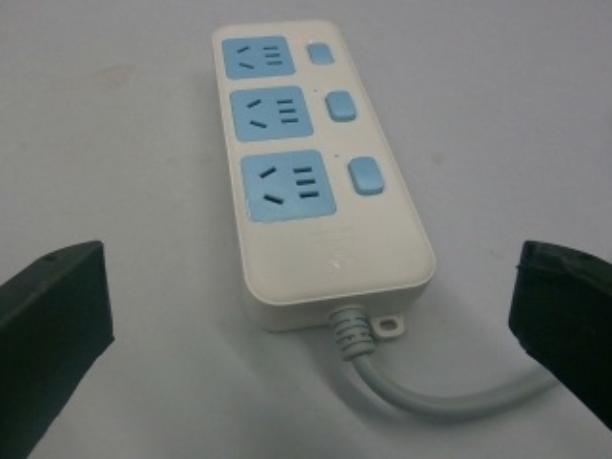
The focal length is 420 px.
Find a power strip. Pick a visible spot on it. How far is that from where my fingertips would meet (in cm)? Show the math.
Where the fingertips would meet: pixel (305, 253), depth ≈ 11.2 cm
Power strip: pixel (337, 253), depth ≈ 15.1 cm
Ahead = object depth - fingertip depth = 15.1 - 11.2 = 3.9 cm
Right of the fingertips ≈ 1.5 cm
Down from the fingertips ≈ 0.2 cm
Distance = √(ahead² + right² + down²) = √(3.9² + 1.5² + 0.2²) = 4.2 cm
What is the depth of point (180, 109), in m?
0.23
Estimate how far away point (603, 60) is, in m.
0.27
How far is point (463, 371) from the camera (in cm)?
15.8
